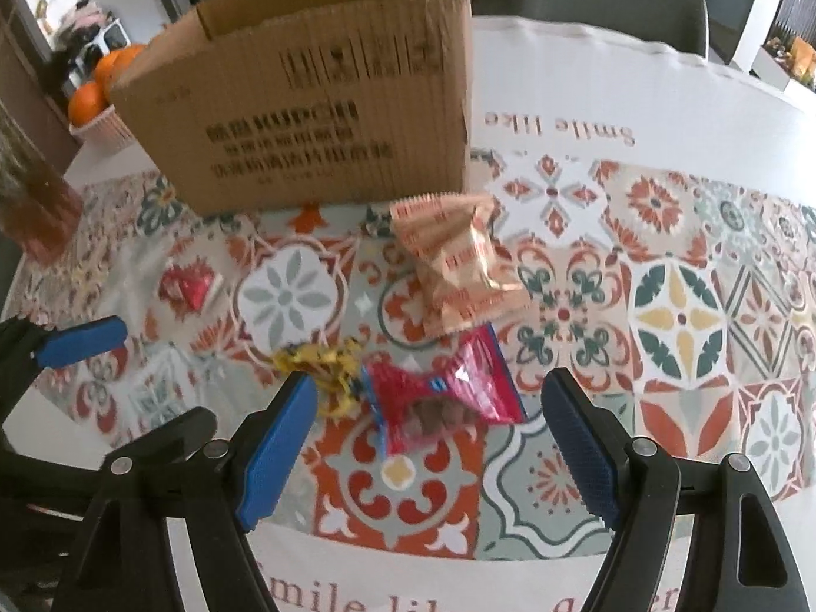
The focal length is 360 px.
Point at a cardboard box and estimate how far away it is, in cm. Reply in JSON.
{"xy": [319, 83], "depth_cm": 16.5}
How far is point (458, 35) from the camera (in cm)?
14.3
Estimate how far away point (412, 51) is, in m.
0.150
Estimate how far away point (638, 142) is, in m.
0.282
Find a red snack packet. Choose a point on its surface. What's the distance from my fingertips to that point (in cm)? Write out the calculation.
Where the fingertips would meet: at (430, 377), depth ≈ 12.9 cm
Red snack packet: at (417, 410), depth ≈ 17.5 cm
Ahead = object depth - fingertip depth = 17.5 - 12.9 = 4.6 cm
Right of the fingertips ≈ -0.6 cm
Down from the fingertips ≈ 3.0 cm
Straight-line distance = sqrt(ahead^2 + right^2 + down^2) = sqrt(4.6^2 + (-0.6)^2 + 3.0^2) = 5.5 cm
